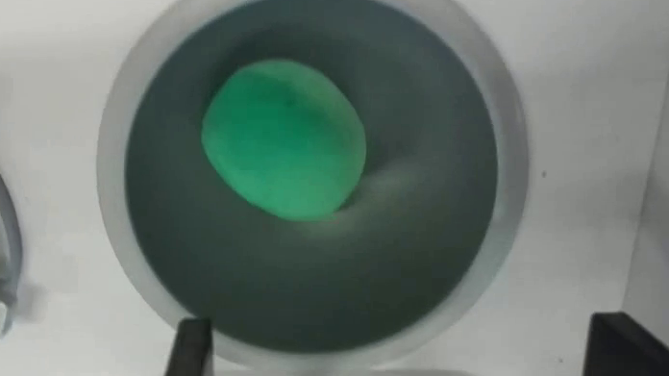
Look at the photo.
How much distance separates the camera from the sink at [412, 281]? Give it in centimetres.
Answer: 28.3 cm
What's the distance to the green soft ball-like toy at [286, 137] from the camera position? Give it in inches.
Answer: 10.6 in
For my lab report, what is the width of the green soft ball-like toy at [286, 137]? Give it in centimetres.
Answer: 6.6 cm
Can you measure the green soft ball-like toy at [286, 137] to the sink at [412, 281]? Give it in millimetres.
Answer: 76 mm
